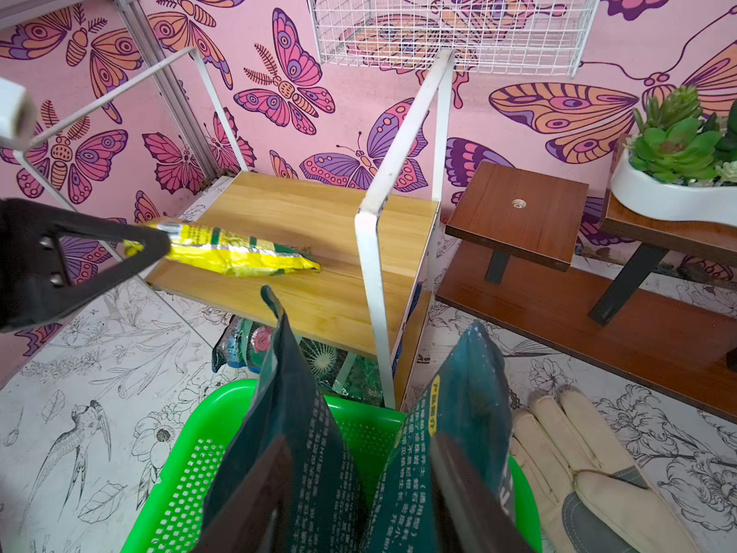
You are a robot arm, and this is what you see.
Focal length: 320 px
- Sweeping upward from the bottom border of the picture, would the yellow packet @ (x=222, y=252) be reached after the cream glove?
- yes
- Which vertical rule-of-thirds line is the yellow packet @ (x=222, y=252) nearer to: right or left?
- left
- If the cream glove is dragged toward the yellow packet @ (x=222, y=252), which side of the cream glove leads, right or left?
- left
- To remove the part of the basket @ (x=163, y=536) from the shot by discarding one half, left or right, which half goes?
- left
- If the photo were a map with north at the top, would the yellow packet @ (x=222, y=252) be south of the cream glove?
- no
